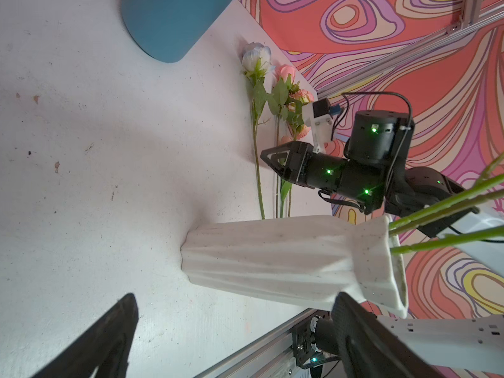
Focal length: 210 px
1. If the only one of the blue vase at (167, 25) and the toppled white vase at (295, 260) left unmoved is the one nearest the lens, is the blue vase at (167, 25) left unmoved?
no
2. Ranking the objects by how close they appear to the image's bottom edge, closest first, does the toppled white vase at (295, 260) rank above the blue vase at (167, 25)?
yes
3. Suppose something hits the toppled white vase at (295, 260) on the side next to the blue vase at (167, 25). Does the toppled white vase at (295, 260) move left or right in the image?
right
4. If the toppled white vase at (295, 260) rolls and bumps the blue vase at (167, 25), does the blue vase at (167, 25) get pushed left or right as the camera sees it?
left
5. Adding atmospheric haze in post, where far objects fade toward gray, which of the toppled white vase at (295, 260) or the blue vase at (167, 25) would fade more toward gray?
the blue vase
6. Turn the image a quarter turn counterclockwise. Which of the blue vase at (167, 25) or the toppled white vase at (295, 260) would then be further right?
the toppled white vase
